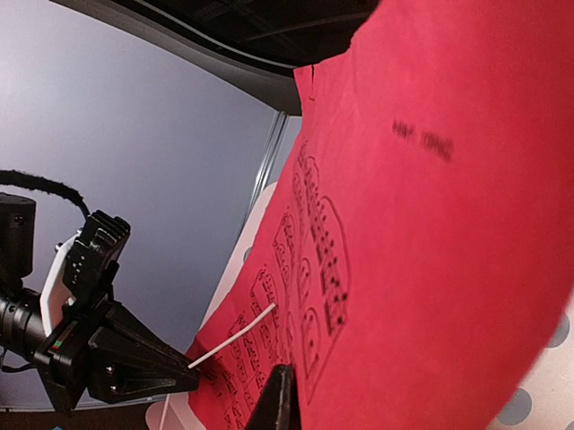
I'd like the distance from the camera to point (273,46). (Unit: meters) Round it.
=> 3.00
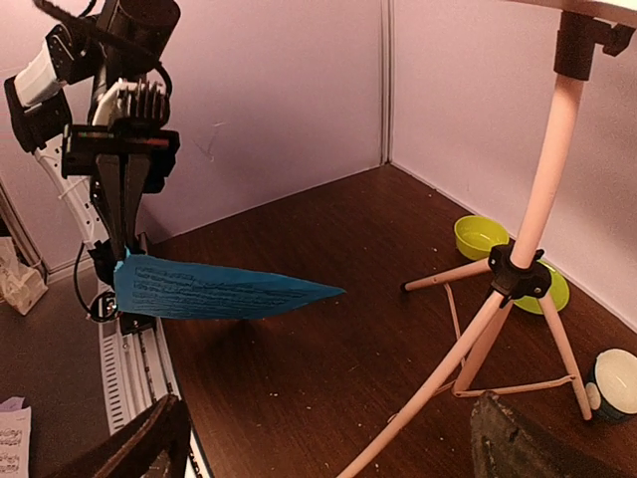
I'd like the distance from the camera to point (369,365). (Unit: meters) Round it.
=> 0.46
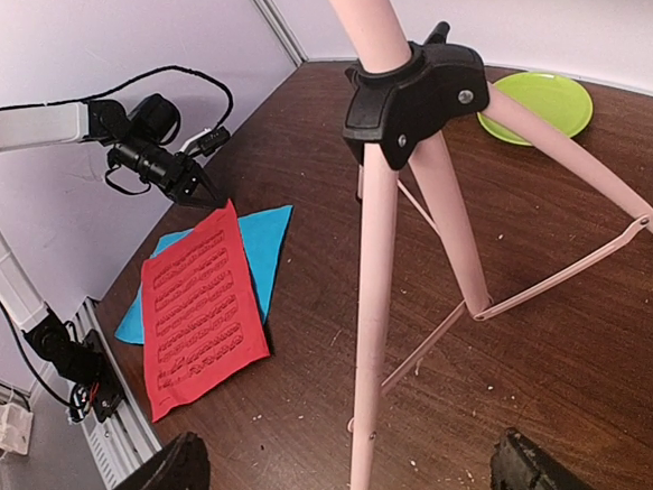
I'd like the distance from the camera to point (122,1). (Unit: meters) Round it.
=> 0.55
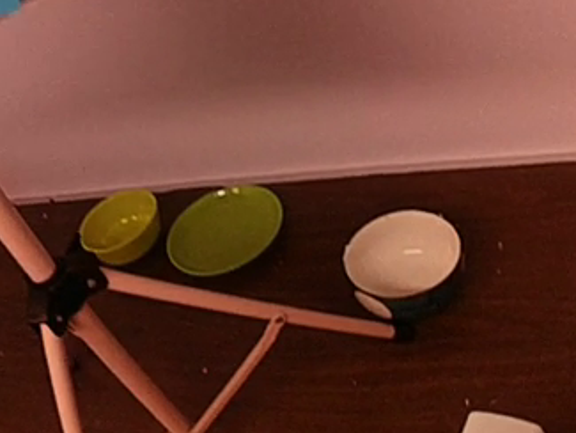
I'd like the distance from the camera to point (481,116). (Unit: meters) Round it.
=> 0.68
